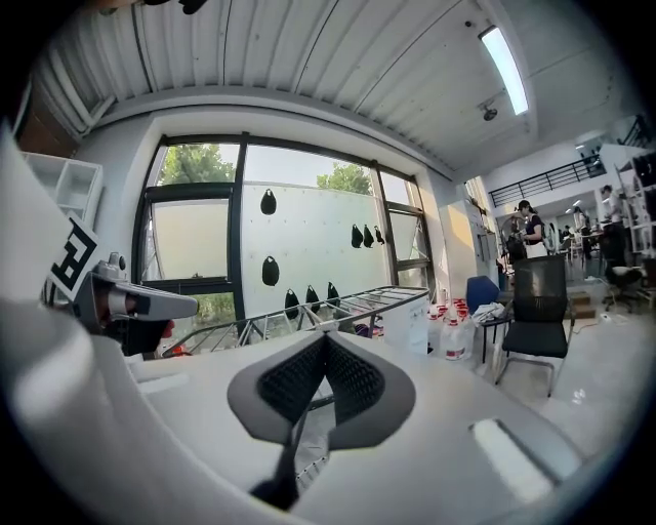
Q1. Please report the distance between the lens and the spot at pixel <467, 196>.
A1. I'd say 3.07 m.

Q2. Pick the nearer of the spot at pixel <276, 280> and the spot at pixel <327, 139>.
A2. The spot at pixel <276, 280> is closest.

Q3. How far away does the spot at pixel <403, 135> sit from the point where this was shot?
A3. It's about 1.79 m away.

Q4. Give me the range from the camera to the spot at pixel <434, 250>.
A4. It's about 2.15 m away.

Q5. Give me the depth of the spot at pixel <222, 244>.
A5. About 1.19 m from the camera.

Q6. Estimate the camera's range to the spot at pixel <321, 272>.
A6. It's 1.49 m away.

